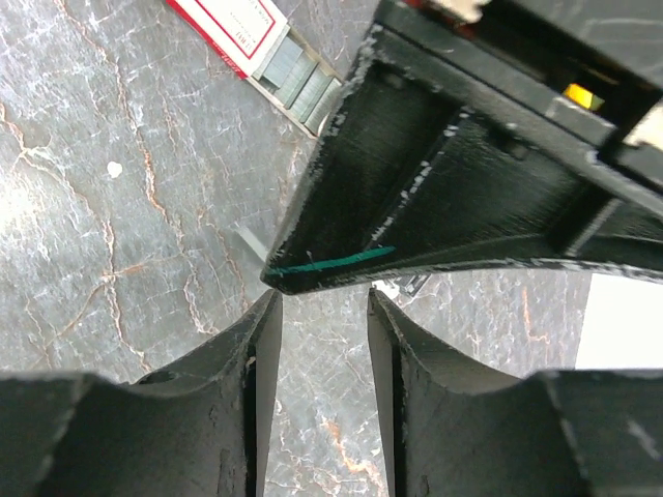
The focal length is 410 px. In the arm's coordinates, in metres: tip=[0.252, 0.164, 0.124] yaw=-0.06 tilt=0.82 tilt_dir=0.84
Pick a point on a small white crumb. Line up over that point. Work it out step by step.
Small white crumb: at (114, 168)
Where the gripper would land: (216, 237)
Offset right in the picture ≈ -0.050 m
Offset up in the picture ≈ 0.044 m
Picture right, in the arm's axes = (cos(yaw), sin(yaw)) = (cos(-0.06), sin(-0.06)) = (0.998, -0.060)
Picture up, in the arm's axes = (-sin(yaw), cos(yaw)) = (0.060, 0.998)
Move = offset right · picture right + offset up · picture up = -0.050 · (0.998, -0.060) + 0.044 · (0.060, 0.998) = (-0.047, 0.047) m
Goal = tip + move = (0.252, 0.164) + (-0.047, 0.047) = (0.205, 0.211) m
Distance to move = √((-0.047)² + 0.047²) = 0.066 m
Already lined up (within 0.02 m)? 0.066 ≥ 0.02, so no
